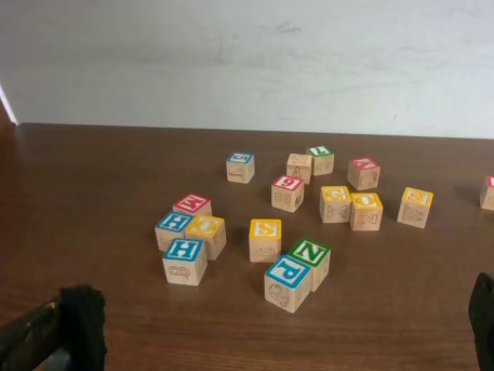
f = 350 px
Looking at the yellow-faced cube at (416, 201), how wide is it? approximately 2.9 centimetres
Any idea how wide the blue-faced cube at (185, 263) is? approximately 3.8 centimetres
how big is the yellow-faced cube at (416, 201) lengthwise approximately 4.1 centimetres
